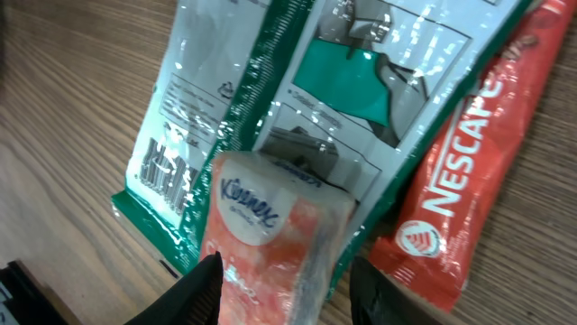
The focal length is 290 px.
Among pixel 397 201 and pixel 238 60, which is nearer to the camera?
pixel 397 201

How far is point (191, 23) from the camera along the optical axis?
0.455ft

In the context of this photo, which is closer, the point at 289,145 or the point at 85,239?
the point at 289,145

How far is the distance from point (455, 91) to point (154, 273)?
8.16 inches

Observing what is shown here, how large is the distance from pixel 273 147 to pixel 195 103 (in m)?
0.048

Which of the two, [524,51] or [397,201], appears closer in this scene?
[524,51]

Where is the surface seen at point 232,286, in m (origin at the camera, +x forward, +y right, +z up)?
(0.114, -0.021, -0.049)

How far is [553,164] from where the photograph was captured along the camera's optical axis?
0.094m

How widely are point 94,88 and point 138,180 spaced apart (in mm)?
86

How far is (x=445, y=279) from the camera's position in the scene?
101 mm

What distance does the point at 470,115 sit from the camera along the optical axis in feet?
0.308

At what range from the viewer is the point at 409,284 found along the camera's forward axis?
4.23 inches

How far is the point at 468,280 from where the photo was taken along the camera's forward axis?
0.361 feet

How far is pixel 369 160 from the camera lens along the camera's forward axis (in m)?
0.107

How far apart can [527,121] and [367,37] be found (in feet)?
0.187

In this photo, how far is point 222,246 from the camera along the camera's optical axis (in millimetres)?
114

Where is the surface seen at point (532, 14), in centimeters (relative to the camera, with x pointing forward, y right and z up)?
(8.3, 7.1, 4.2)
